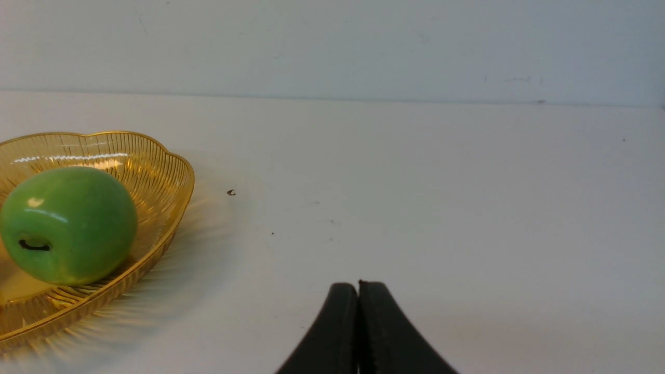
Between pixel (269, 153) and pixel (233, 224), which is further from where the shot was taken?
pixel (269, 153)
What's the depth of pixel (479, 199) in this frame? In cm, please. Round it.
41 cm
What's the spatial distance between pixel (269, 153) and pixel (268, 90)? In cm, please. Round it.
14 cm
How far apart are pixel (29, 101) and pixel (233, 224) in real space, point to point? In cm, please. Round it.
36 cm
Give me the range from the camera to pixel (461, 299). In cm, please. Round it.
32 cm
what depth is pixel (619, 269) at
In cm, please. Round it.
34 cm
